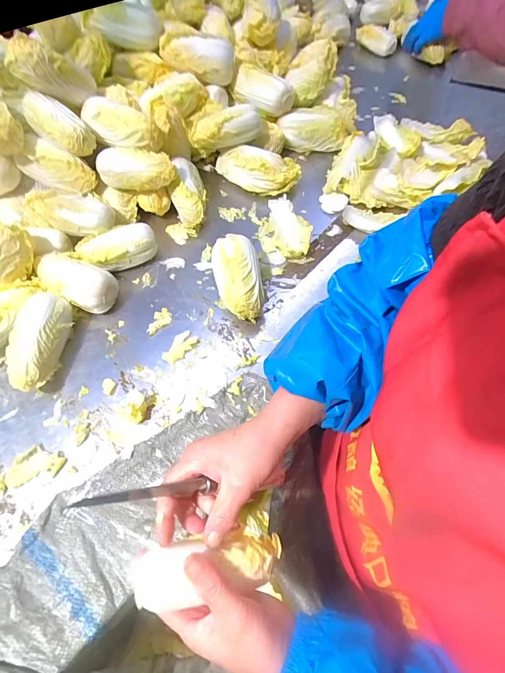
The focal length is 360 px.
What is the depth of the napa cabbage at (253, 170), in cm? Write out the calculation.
Endpoints: (217, 157), (296, 183)
Real span ≈ 16.2 cm
Span in pixels = √((296 - 217)² + (183 - 157)²) = 83 px
Distance = focal length · real span / span in pixels = 360 · 16.2 / 83 = 70.3 cm
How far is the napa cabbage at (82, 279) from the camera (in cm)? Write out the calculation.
Endpoints: (38, 262), (116, 301)
Real span ≈ 14.5 cm
Span in pixels = √((116 - 38)² + (301 - 262)²) = 87 px
Distance = focal length · real span / span in pixels = 360 · 14.5 / 87 = 60.0 cm
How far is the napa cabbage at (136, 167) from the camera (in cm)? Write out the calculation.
Endpoints: (95, 166), (176, 175)
Real span ≈ 14.2 cm
Span in pixels = √((176 - 95)² + (175 - 166)²) = 81 px
Distance = focal length · real span / span in pixels = 360 · 14.2 / 81 = 63.1 cm
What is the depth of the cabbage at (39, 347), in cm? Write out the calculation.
Endpoints: (54, 294), (20, 391)
Real span ≈ 15.6 cm
Span in pixels = √((54 - 20)² + (391 - 294)²) = 103 px
Distance = focal length · real span / span in pixels = 360 · 15.6 / 103 = 54.5 cm
